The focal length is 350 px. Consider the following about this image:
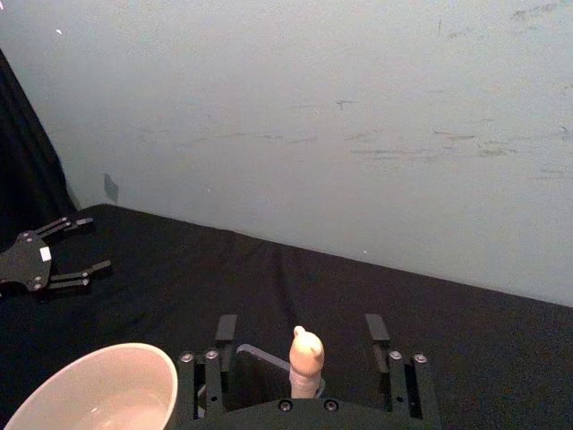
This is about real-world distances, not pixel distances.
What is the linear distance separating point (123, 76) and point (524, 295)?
681mm

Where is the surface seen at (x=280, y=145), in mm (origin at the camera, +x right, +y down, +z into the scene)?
(-5, -97, 491)

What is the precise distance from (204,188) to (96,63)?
30.2 cm

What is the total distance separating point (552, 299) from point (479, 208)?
0.129m

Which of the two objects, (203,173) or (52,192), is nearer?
(203,173)

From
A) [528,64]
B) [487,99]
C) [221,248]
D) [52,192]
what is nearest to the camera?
[528,64]

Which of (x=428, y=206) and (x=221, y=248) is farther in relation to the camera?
(x=221, y=248)

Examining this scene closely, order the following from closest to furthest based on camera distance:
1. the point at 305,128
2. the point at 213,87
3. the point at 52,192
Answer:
1. the point at 305,128
2. the point at 213,87
3. the point at 52,192

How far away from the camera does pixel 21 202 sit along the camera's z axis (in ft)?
2.936

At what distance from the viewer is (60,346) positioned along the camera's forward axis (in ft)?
1.443

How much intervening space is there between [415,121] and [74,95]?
68.7cm

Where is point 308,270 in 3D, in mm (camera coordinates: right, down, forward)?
(34, 77, 496)

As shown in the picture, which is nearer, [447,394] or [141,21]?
[447,394]

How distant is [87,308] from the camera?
50.2 centimetres

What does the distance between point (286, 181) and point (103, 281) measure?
1.094 ft

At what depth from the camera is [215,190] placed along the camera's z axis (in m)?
0.616

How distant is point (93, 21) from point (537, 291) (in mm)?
753

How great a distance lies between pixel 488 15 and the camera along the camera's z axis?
30.0 centimetres

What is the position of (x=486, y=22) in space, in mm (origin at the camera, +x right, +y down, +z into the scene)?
(176, -167, 303)

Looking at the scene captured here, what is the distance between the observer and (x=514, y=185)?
1.152 ft

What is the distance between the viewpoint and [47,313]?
0.504m

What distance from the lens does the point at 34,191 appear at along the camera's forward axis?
2.883ft

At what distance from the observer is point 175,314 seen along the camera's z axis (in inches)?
18.13
